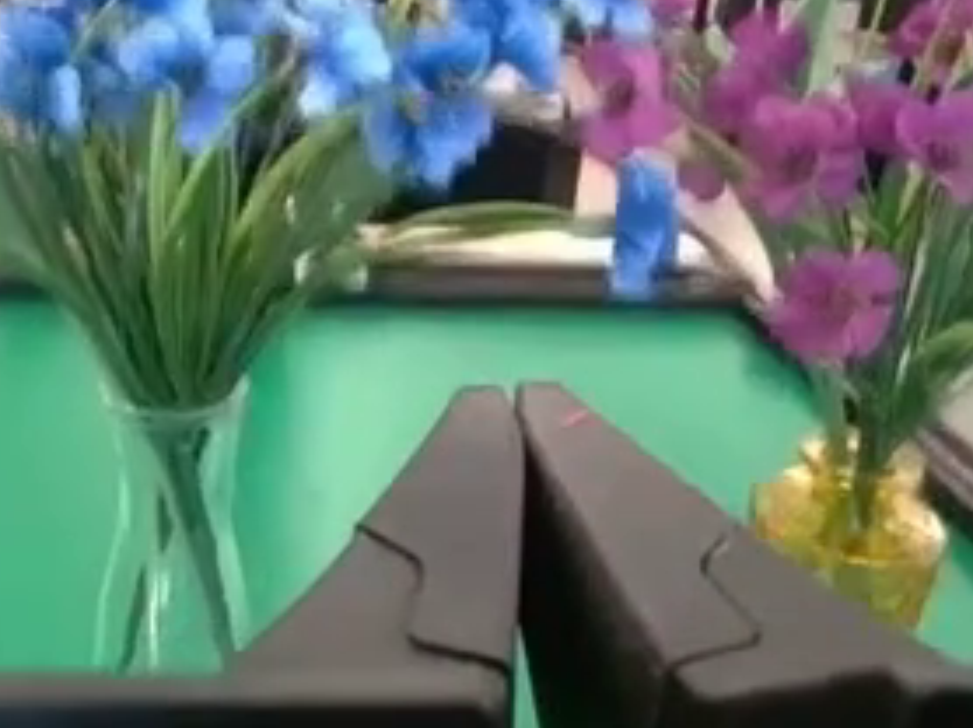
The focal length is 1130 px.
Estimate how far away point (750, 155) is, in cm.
32.4
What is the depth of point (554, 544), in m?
0.084
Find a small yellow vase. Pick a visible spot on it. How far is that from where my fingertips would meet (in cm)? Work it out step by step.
Where the fingertips would meet: at (497, 454), depth ~ 10.9 cm
Small yellow vase: at (869, 547), depth ~ 41.4 cm
Ahead = object depth - fingertip depth = 41.4 - 10.9 = 30.5 cm
Right of the fingertips ~ 16.7 cm
Down from the fingertips ~ 8.7 cm
Total distance = sqrt(ahead**2 + right**2 + down**2) = sqrt(30.5**2 + 16.7**2 + 8.7**2) = 35.8 cm
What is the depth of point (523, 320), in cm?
81.0
